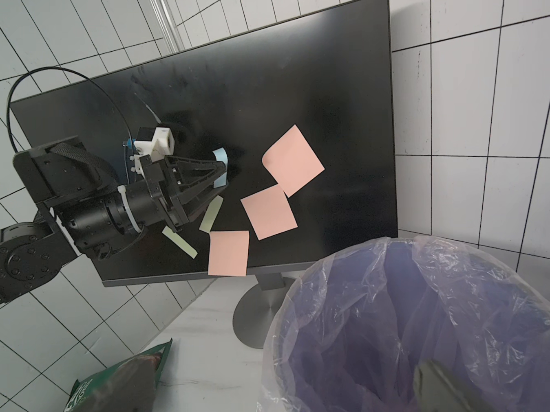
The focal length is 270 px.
What's the fingertip-to-target distance if the target is the bin near 383,244? Round it. Tell me briefly.

My estimate: 28 centimetres.

What left-right and up-down translation of the end effector aligns it with the monitor near 287,78, leaving depth alone? Round it. Tell me briefly.

0 centimetres left and 8 centimetres up, roughly.

remaining TCP advance to the monitor near 287,78? Round it. Tell me briefly.

Still 35 centimetres.

